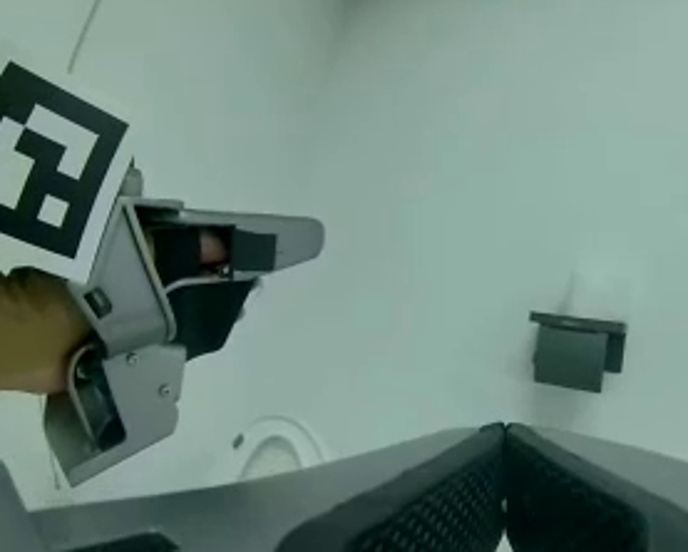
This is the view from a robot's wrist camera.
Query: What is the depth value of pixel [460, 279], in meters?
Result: About 0.872 m.
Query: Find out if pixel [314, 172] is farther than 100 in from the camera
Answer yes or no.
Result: No.
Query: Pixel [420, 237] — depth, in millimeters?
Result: About 991 mm.
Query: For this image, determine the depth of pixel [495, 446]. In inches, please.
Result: About 3.7 in.
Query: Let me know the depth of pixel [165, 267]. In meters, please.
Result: About 0.182 m.
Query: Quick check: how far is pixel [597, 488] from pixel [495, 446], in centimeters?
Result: About 3.5 cm.
